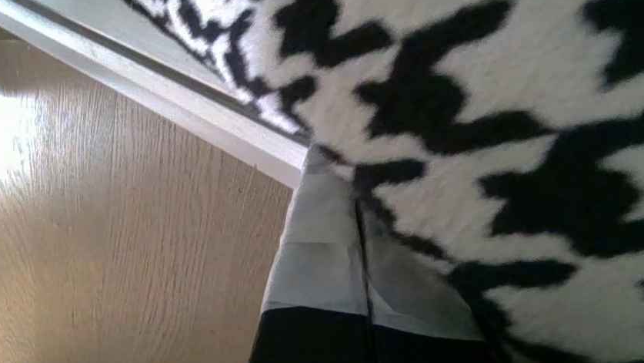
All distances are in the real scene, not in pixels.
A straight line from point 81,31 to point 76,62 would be 0.030 m long.
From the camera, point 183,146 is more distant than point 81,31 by 0.075 m.
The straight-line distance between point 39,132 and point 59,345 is 0.272 m.
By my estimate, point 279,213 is 0.349 m from the camera.
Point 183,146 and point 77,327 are 0.312 m apart.
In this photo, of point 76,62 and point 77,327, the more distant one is point 77,327.
